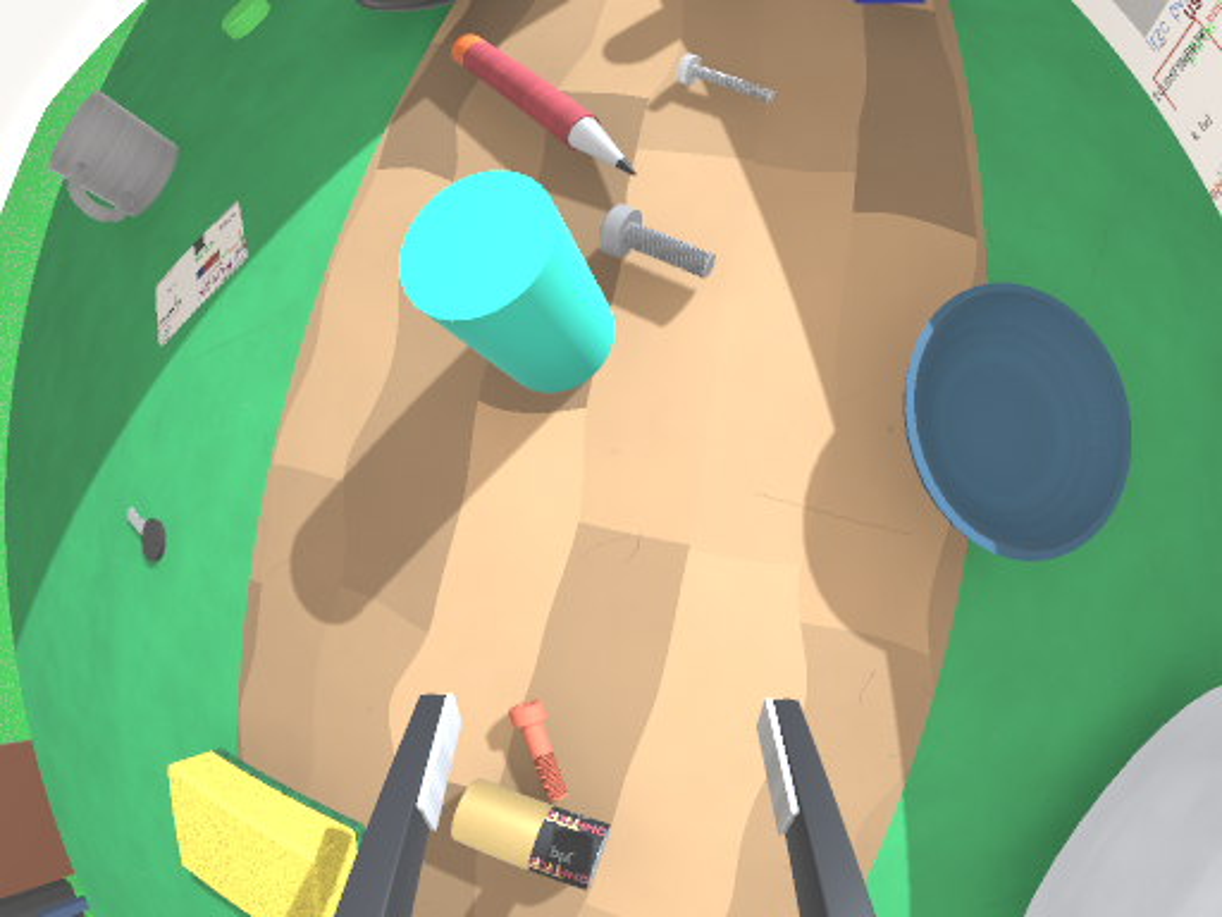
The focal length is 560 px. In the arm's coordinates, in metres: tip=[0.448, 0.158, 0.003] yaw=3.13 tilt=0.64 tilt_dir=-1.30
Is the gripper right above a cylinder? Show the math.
Cylinder: pixel (509, 280)
Where the gripper would land, going straight down: (653, 651)
Offset right in the picture ≈ -0.025 m
Offset up in the picture ≈ 0.098 m
Picture right, in the arm's axes = (cos(yaw), sin(yaw)) = (cos(3.13), sin(3.13)) = (-1.000, 0.012)
Picture up, in the arm's axes = (-sin(yaw), cos(yaw)) = (-0.012, -1.000)
Move = offset right × picture right + offset up × picture up = -0.025 × (-1.000, 0.012) + 0.098 × (-0.012, -1.000) = (0.024, -0.098) m
Target = tip + move = (0.448, 0.158) + (0.024, -0.098) = (0.472, 0.060) m
Distance to move = √(0.024² + (-0.098)²) = 0.101 m
Lined up (within 0.02 m)? 0.101 ≥ 0.02, so no
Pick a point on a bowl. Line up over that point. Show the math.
Bowl: pixel (1017, 421)
Where the gripper would land, going straight down: (653, 651)
Offset right in the picture ≈ 0.130 m
Offset up in the picture ≈ 0.075 m
Picture right, in the arm's axes = (cos(yaw), sin(yaw)) = (cos(3.13), sin(3.13)) = (-1.000, 0.012)
Picture up, in the arm's axes = (-sin(yaw), cos(yaw)) = (-0.012, -1.000)
Move = offset right × picture right + offset up × picture up = 0.130 × (-1.000, 0.012) + 0.075 × (-0.012, -1.000) = (-0.131, -0.073) m
Target = tip + move = (0.448, 0.158) + (-0.131, -0.073) = (0.317, 0.085) m
Distance to move = √((-0.131)² + (-0.073)²) = 0.150 m
Lined up to begin with (within 0.02 m)? 0.150 ≥ 0.02, so no
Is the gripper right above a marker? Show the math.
Marker: pixel (538, 101)
Where the gripper would land, going straight down: (653, 651)
Offset right in the picture ≈ -0.044 m
Offset up in the picture ≈ 0.214 m
Picture right, in the arm's axes = (cos(yaw), sin(yaw)) = (cos(3.13), sin(3.13)) = (-1.000, 0.012)
Picture up, in the arm's axes = (-sin(yaw), cos(yaw)) = (-0.012, -1.000)
Move = offset right × picture right + offset up × picture up = -0.044 × (-1.000, 0.012) + 0.214 × (-0.012, -1.000) = (0.041, -0.215) m
Target = tip + move = (0.448, 0.158) + (0.041, -0.215) = (0.489, -0.057) m
Distance to move = √(0.041² + (-0.215)²) = 0.219 m
Lined up (within 0.02 m)? 0.219 ≥ 0.02, so no
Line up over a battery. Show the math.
Battery: pixel (531, 834)
Where the gripper would land, going straight down: (653, 651)
Offset right in the picture ≈ -0.035 m
Offset up in the picture ≈ -0.062 m
Picture right, in the arm's axes = (cos(yaw), sin(yaw)) = (cos(3.13), sin(3.13)) = (-1.000, 0.012)
Picture up, in the arm's axes = (-sin(yaw), cos(yaw)) = (-0.012, -1.000)
Move = offset right × picture right + offset up × picture up = -0.035 × (-1.000, 0.012) + (-0.062) × (-0.012, -1.000) = (0.036, 0.062) m
Target = tip + move = (0.448, 0.158) + (0.036, 0.062) = (0.484, 0.220) m
Distance to move = √(0.036² + 0.062²) = 0.072 m
Lined up to begin with (within 0.02 m)? 0.072 ≥ 0.02, so no
